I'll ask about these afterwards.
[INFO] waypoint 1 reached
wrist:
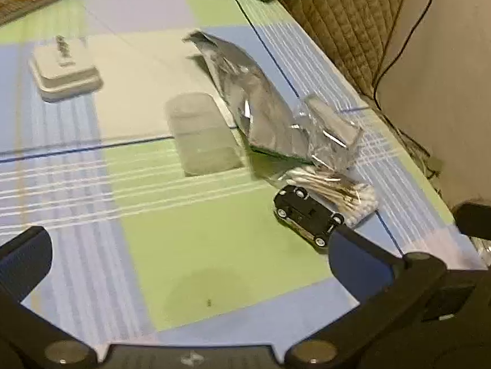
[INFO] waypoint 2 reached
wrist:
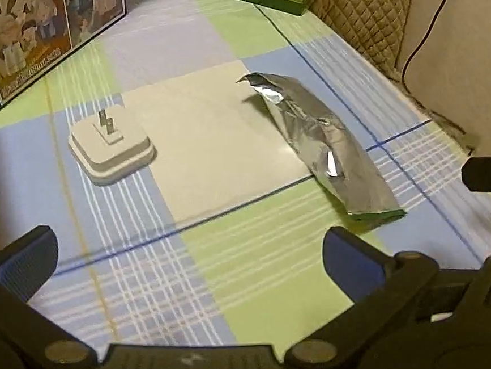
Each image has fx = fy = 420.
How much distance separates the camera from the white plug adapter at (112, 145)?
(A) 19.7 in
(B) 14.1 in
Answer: (B) 14.1 in
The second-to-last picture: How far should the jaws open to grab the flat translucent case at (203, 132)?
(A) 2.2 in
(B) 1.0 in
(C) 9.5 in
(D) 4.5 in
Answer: (A) 2.2 in
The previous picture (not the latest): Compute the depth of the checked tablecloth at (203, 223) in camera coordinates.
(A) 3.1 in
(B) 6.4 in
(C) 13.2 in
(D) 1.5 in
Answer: (C) 13.2 in
